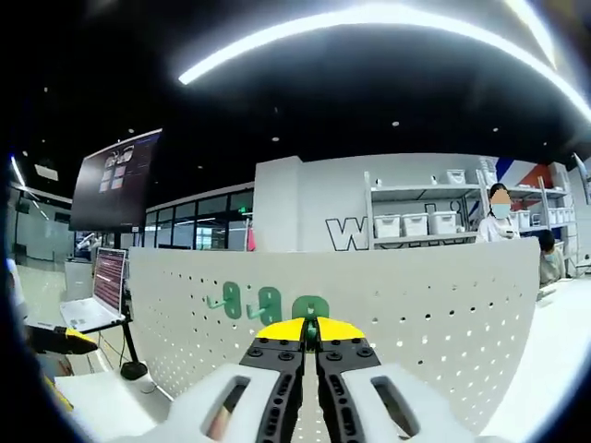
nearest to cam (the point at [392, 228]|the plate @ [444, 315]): The plate @ [444, 315].
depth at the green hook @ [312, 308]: 0.4 ft.
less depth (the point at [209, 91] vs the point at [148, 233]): The point at [209, 91].
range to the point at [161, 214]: 14.6 ft.
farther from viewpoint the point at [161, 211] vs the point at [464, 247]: The point at [161, 211].
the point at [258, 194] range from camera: 9.6 ft.
